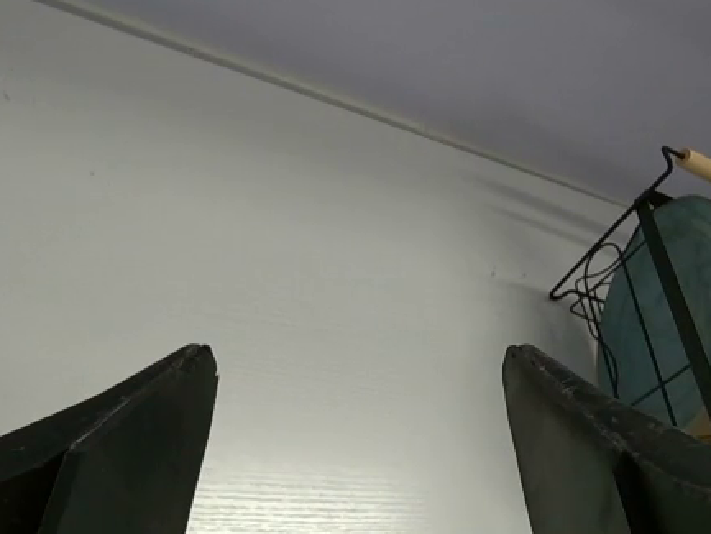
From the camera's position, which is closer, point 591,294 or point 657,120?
point 591,294

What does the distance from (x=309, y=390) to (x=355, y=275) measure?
0.428 feet

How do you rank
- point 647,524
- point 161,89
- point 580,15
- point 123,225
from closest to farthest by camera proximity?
point 647,524, point 123,225, point 161,89, point 580,15

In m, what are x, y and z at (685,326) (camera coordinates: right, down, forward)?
(0.259, 0.046, 0.490)

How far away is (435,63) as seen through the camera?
715 mm

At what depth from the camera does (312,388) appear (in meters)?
0.47

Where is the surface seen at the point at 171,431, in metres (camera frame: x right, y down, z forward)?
(-0.034, 0.031, 0.120)

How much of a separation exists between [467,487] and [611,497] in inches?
16.72

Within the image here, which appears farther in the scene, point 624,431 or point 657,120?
point 657,120

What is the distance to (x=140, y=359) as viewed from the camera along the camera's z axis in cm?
42.1

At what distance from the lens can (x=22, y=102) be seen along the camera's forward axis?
0.51 metres

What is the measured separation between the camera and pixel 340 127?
2.265ft

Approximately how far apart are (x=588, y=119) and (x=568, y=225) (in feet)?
0.44

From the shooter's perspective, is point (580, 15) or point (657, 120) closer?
point (580, 15)

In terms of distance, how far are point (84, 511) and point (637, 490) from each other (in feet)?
0.23

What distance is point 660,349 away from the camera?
21.06 inches

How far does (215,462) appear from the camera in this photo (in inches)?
15.82

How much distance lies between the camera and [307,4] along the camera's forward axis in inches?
25.65

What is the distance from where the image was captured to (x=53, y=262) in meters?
0.44

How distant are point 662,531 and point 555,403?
0.134 feet

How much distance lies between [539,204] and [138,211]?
19.32 inches

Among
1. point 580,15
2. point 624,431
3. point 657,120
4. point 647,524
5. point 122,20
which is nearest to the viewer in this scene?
point 647,524

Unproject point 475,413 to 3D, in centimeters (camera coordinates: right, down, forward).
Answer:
(10.0, 12.2, 52.8)
